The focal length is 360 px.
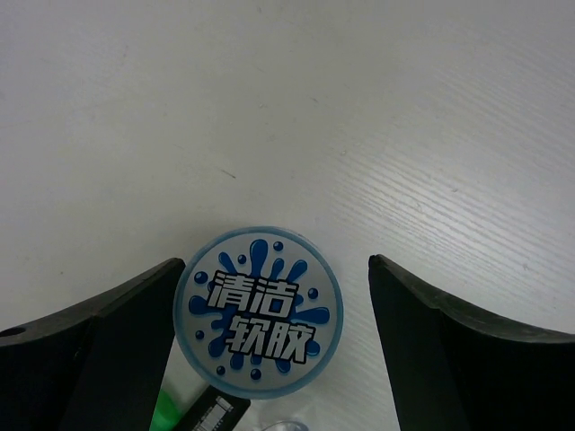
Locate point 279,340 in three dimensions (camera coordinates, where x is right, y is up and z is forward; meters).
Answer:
(-0.004, -0.047, 0.136)

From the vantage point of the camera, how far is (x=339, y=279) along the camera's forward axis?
205mm

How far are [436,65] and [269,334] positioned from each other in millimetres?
183

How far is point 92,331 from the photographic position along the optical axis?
80 mm

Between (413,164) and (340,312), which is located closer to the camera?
(340,312)

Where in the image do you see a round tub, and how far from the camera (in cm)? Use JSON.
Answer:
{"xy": [258, 310], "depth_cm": 13.7}

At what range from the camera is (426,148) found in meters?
0.208

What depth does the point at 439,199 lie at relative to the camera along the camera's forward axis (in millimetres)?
206

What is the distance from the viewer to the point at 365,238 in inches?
8.12

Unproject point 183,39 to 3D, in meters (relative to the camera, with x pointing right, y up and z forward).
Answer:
(-0.065, 0.110, 0.217)

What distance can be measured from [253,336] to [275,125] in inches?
4.97

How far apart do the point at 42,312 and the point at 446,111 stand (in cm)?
26.9

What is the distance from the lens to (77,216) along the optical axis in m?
0.213

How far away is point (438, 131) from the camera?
209mm

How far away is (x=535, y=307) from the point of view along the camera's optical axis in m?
0.201

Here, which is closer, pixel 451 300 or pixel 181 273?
pixel 451 300

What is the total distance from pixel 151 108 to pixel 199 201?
6.5 centimetres
